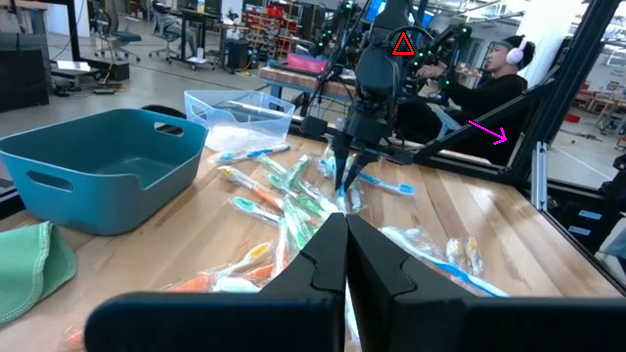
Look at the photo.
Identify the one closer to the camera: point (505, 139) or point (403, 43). Point (403, 43)
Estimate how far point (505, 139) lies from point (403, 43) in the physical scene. 150 cm
